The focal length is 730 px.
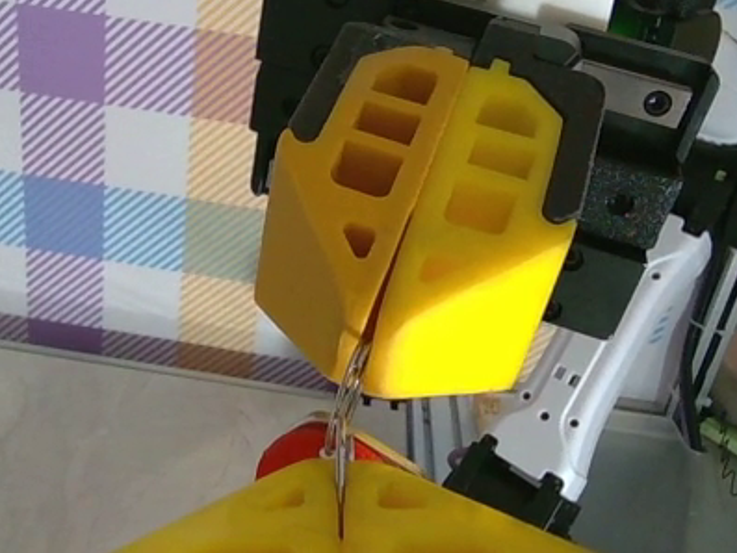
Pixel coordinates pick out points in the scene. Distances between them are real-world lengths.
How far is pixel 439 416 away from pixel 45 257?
462 millimetres

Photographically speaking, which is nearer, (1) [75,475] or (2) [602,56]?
(2) [602,56]

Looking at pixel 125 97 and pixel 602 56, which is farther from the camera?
pixel 125 97

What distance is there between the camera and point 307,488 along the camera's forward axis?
3.31 inches

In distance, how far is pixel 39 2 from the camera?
0.668 metres

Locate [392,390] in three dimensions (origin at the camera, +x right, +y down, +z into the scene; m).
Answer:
(0.003, 0.016, 0.105)

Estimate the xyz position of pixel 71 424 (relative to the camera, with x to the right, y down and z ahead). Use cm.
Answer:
(-27.4, 13.6, 66.8)

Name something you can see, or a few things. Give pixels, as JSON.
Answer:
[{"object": "keyring", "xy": [351, 403]}]

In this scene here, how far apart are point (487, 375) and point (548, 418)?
373mm

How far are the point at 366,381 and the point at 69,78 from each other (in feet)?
2.306

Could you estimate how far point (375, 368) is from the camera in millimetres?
102

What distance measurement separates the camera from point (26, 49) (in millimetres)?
690

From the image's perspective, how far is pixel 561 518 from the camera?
46.7cm

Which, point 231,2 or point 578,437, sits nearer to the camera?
point 578,437

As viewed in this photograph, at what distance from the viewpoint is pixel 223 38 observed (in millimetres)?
680

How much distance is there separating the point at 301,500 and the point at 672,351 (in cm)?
79.8

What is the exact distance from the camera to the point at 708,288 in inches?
29.84

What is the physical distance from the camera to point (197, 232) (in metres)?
0.773
